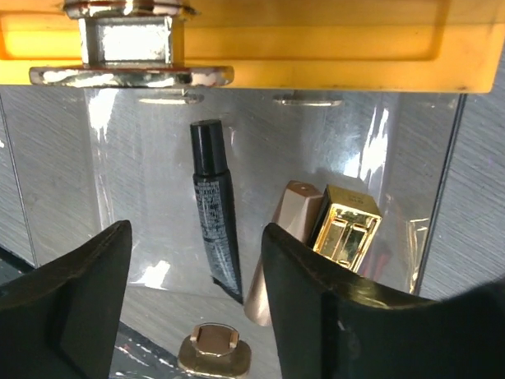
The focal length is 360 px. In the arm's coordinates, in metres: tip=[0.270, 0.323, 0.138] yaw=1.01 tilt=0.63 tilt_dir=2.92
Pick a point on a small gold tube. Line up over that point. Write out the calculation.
Small gold tube: pixel (349, 218)
Going straight down, the gripper lands at: (208, 206)
Offset right in the picture ≈ 0.065 m
Offset up in the picture ≈ 0.002 m
Picture right, in the arm's axes = (cos(yaw), sin(yaw)) = (cos(1.01), sin(1.01)) = (0.532, 0.847)
Picture up, in the arm's axes = (-sin(yaw), cos(yaw)) = (-0.847, 0.532)
Move = offset right * picture right + offset up * picture up = 0.065 * (0.532, 0.847) + 0.002 * (-0.847, 0.532) = (0.033, 0.056) m
Target = tip + move = (0.270, 0.323) + (0.033, 0.056) = (0.303, 0.379) m
Distance to move = sqrt(0.033^2 + 0.056^2) = 0.065 m
Lined up already (within 0.02 m)? 0.065 >= 0.02, so no
